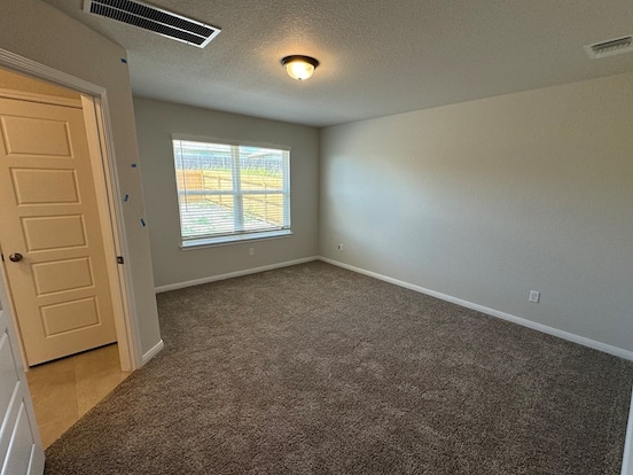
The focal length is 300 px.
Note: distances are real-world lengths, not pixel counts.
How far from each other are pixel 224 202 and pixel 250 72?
2251 mm

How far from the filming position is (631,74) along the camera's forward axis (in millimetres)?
2287

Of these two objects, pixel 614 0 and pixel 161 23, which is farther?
pixel 161 23

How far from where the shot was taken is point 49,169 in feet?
7.80

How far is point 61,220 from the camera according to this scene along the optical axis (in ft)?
8.08

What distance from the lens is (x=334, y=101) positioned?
347 cm

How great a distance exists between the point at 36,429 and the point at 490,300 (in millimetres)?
3929

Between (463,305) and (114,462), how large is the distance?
356cm

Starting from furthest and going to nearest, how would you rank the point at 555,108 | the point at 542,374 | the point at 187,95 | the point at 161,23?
the point at 187,95
the point at 555,108
the point at 542,374
the point at 161,23

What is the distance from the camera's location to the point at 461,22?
1.68m

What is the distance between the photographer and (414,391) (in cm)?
212

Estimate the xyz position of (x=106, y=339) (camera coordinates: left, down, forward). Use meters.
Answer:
(1.94, 0.95, 2.80)

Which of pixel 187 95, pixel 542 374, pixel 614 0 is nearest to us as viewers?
pixel 614 0

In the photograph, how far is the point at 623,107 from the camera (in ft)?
7.69

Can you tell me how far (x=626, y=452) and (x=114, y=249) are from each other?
11.3ft

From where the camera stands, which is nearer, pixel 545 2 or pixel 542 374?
pixel 545 2

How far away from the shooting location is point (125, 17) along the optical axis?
69.7 inches

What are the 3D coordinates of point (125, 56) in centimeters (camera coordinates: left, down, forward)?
(135, -128, 222)

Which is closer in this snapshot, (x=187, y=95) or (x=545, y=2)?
(x=545, y=2)

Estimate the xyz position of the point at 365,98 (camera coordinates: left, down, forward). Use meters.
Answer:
(-0.55, -1.53, 3.30)

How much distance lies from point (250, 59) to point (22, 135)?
173 centimetres

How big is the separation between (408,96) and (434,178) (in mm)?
1064

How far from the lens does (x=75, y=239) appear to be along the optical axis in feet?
8.33
